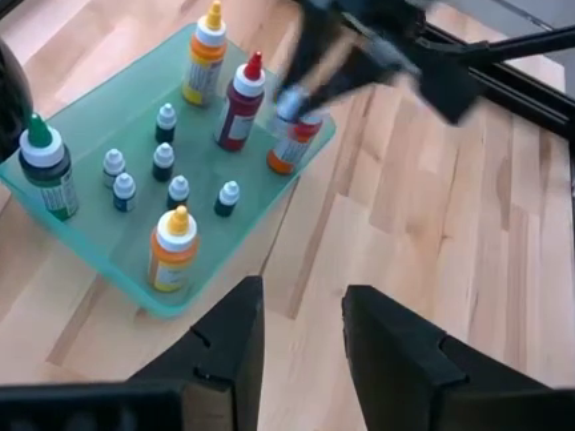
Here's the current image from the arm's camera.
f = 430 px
1. in my own camera frame should I move up or down so I'm pointing straight at the green cap seen at <39, 132>
Answer in JSON.
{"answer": "up"}
2. How far should I advance the hand so its fingertips are level with the yellow cap seen at <173, 245>? Give it in cm. A rough figure will do. Answer in JSON.
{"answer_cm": 18}
3. How far is the red-labelled bottle seen at <293, 137> from my fingertips? Give it in cm. A rough figure will do. Answer in JSON.
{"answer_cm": 32}
